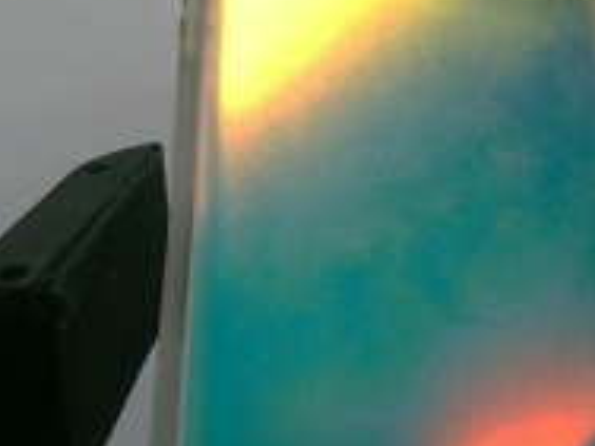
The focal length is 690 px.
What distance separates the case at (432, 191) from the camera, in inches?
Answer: From the lens, the case at (432, 191) is about 3.4 inches away.
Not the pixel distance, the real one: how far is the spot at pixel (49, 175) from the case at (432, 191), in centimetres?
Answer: The distance of the spot at pixel (49, 175) from the case at (432, 191) is about 20.5 centimetres.
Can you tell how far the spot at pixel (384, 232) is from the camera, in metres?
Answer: The spot at pixel (384, 232) sits 0.086 metres from the camera.
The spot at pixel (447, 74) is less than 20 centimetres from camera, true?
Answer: Yes.
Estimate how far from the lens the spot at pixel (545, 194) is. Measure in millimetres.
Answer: Along the camera's viewing axis, the spot at pixel (545, 194) is 84 millimetres out.
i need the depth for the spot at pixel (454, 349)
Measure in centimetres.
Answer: Relative to the camera, the spot at pixel (454, 349) sits at a depth of 8.0 centimetres.
